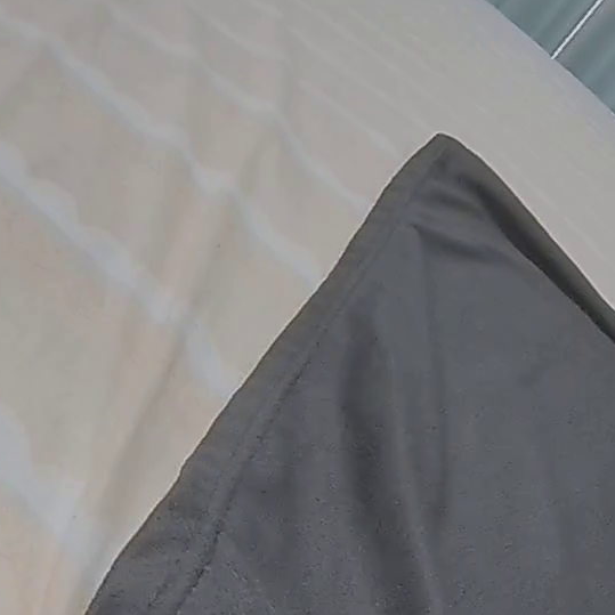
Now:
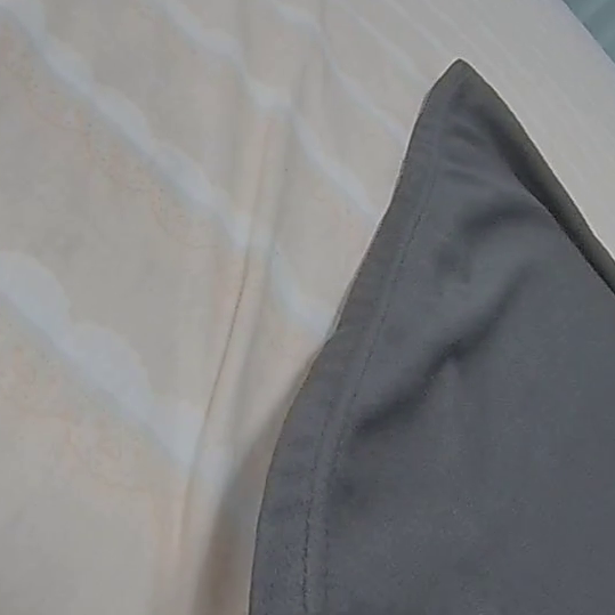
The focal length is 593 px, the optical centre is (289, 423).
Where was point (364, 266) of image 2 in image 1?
[301, 338]
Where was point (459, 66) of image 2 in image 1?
[440, 139]
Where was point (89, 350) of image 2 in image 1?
out of view
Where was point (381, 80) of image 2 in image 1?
[352, 161]
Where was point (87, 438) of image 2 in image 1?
out of view
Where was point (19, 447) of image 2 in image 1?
out of view
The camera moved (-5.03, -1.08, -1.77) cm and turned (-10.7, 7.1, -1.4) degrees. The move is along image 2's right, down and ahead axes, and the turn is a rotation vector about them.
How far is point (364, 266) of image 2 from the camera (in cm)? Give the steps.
Same point in image 1: (301, 338)
Lens distortion: small
With the camera's turn undone = (301, 338) rotated by (10.7, -7.1, 1.4) degrees = (230, 219)
Parallax in x = 230 − 364 = -134 px
Pixels from centre = 230 − 289 = -59 px
Depth = (focal length × move right − pixels from centre × move ahead) ÷ parallax = (593 × (-5.03) − (-59) × (-1.77)) ÷ (-134) = (-2982.79 − 104.43) ÷ (-134) = -3087.22 ÷ (-134) = 23.0 cm
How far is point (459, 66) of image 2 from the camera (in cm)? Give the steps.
Same point in image 1: (440, 139)
Lens distortion: too large to triangulate
Estimated depth ≈ 35.1 cm
